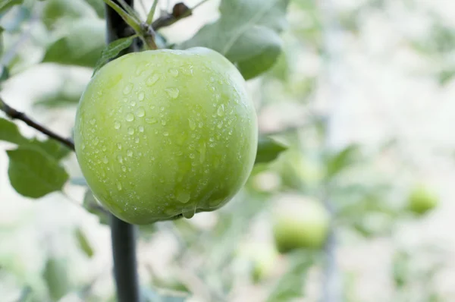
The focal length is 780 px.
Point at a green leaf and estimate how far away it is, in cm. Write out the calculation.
Position in the image: (79, 45)
Edge pixels: (42, 61), (104, 30)
Span in pixels = √((104 − 42)² + (61 − 30)²) = 69 px
Physical span ≈ 3.6 cm
Distance = focal length × physical span ÷ span in pixels = 780 × 3.6 ÷ 69 = 40.7 cm
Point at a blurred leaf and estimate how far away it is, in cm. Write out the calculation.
Position in the image: (35, 172)
Edge pixels: (6, 152), (62, 186)
Span in pixels = √((62 − 6)² + (186 − 152)²) = 66 px
Physical span ≈ 3.3 cm
Distance = focal length × physical span ÷ span in pixels = 780 × 3.3 ÷ 66 = 39.0 cm
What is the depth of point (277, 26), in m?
0.40
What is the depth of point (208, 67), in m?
0.32
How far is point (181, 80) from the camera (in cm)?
31.3
